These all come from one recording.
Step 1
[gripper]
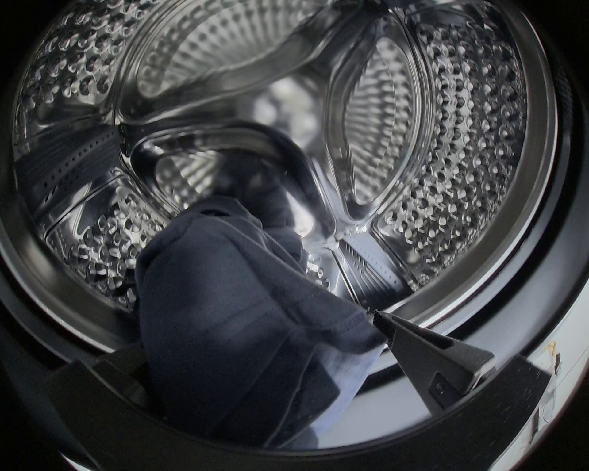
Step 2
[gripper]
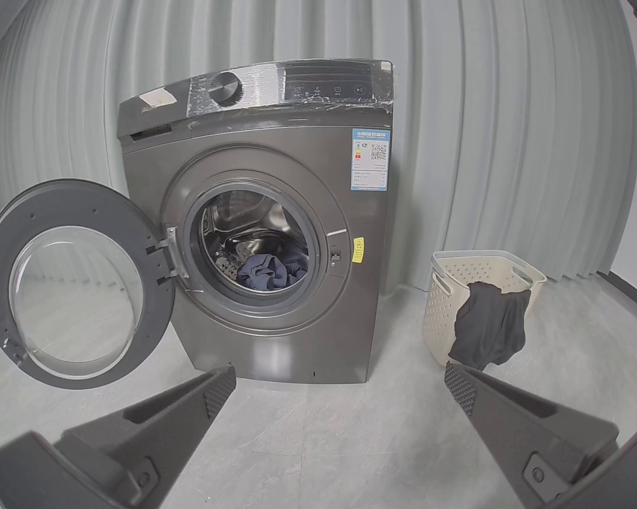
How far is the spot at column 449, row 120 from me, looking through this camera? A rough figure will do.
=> 75cm
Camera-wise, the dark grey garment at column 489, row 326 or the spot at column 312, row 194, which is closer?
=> the spot at column 312, row 194
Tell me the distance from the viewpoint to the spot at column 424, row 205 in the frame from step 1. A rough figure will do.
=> 21cm
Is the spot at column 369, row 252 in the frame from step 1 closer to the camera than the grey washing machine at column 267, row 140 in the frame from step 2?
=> yes
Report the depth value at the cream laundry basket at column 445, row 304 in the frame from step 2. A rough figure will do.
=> 63cm
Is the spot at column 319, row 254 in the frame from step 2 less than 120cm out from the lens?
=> yes
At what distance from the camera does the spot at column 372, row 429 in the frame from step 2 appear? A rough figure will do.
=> 51cm
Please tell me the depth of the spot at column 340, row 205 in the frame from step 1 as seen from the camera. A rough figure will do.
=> 27cm
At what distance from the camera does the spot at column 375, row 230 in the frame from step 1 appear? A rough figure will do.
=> 28cm
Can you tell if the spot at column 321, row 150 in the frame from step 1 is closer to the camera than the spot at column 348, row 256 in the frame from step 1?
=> yes
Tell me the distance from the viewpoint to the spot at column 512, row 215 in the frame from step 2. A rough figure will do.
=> 95cm
